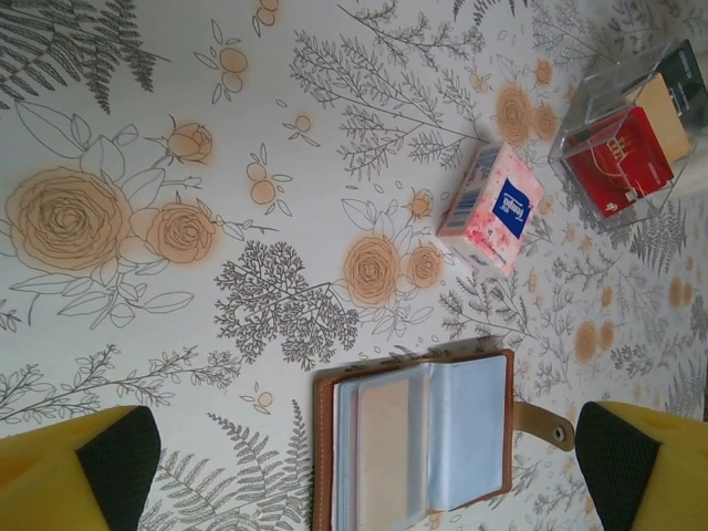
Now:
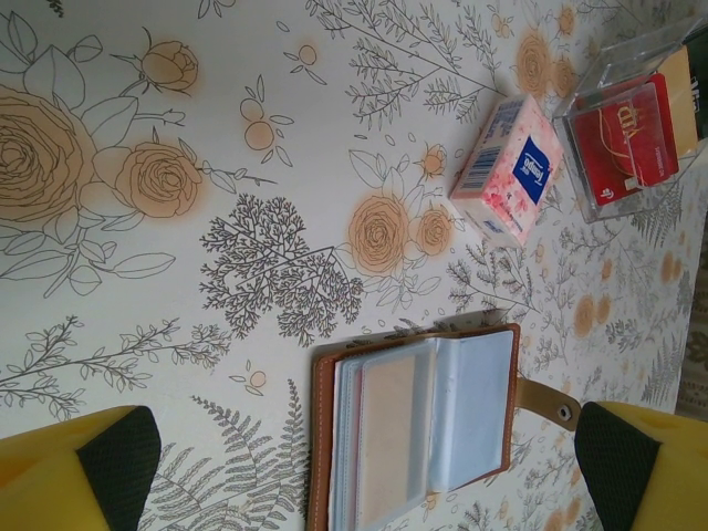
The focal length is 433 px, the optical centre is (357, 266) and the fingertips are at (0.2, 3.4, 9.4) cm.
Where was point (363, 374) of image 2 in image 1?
[359, 395]
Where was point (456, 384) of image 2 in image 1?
[450, 406]
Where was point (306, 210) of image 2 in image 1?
[305, 252]
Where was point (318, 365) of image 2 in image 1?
[318, 387]
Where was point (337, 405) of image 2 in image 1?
[337, 423]
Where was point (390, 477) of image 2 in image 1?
[390, 492]
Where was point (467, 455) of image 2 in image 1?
[466, 475]
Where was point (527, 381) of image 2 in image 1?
[525, 404]
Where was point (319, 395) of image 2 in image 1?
[320, 414]
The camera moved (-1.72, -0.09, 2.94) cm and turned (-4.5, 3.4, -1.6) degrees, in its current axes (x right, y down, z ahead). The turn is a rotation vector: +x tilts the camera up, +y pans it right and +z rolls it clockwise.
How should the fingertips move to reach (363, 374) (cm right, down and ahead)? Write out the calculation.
In image 1: (359, 395)
Lens distortion: small
With the camera's turn undone = (359, 395) rotated by (4.5, -3.4, 1.6) degrees = (330, 359)
Disparity in x = 330 - 363 = -33 px
Pixels from centre = 330 - 357 = -27 px
Depth = (focal length * move right - pixels from centre * move ahead) / disparity = (433 * (-1.72) - (-27) * 2.94) / (-33) = (-744.76 - (-79.38)) / (-33) = -665.38 / (-33) = 20.2 cm
Right of the camera = (x - centre x) * depth / focal length = (363 - 357) * 20.2 / 433 = 0.3 cm
Down from the camera = (y - centre y) * depth / focal length = (374 - 266) * 20.2 / 433 = 5.0 cm
Offset = (right, down, depth) - fingertips = (0.3, 5.0, 20.2) - (0.2, 3.4, 9.4) = (0.1, 1.6, 10.8) cm
Between the fingers? no
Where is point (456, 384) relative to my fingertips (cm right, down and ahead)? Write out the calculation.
In image 1: (450, 406)
Lens distortion: small
With the camera's turn undone = (450, 406) rotated by (4.5, -3.4, 1.6) degrees = (418, 370)
Disparity in x = 418 - 456 = -38 px
Pixels from centre = 418 - 357 = 61 px
Depth = (focal length * move right - pixels from centre * move ahead) / disparity = (433 * (-1.72) - 61 * 2.94) / (-38) = (-744.76 - 179.34) / (-38) = -924.1 / (-38) = 24.3 cm
Right of the camera = (x - centre x) * depth / focal length = (456 - 357) * 24.3 / 433 = 5.6 cm
Down from the camera = (y - centre y) * depth / focal length = (384 - 266) * 24.3 / 433 = 6.6 cm
Offset = (right, down, depth) - fingertips = (5.6, 6.6, 24.3) - (0.2, 3.4, 9.4) = (5.4, 3.2, 14.9) cm
Between the fingers? no
